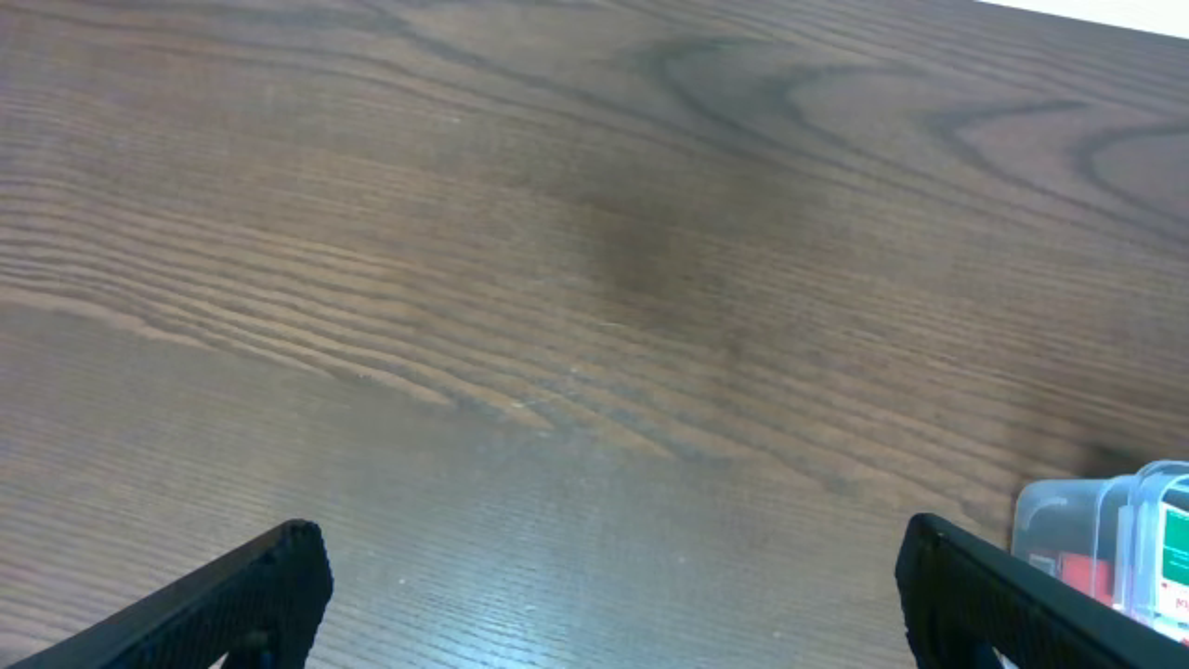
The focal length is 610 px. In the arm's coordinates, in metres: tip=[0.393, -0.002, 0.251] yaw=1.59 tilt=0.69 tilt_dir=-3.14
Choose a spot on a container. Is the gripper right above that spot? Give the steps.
Container: pixel (1100, 532)
Going straight down, the gripper lands at: (588, 497)
Gap right in the picture: about 0.255 m
Gap up in the picture: about -0.013 m
Picture right, in the arm's axes = (cos(yaw), sin(yaw)) = (cos(1.59), sin(1.59)) = (-0.019, 1.000)
Picture up, in the arm's axes = (-sin(yaw), cos(yaw)) = (-1.000, -0.019)
Move = gap right * picture right + gap up * picture up = 0.255 * (-0.019, 1.000) + (-0.013) * (-1.000, -0.019) = (0.008, 0.255) m
Target = tip + move = (0.393, -0.002) + (0.008, 0.255) = (0.401, 0.253) m
Distance to move = sqrt(0.008^2 + 0.255^2) = 0.255 m
Lined up (within 0.02 m)? 0.255 >= 0.02, so no
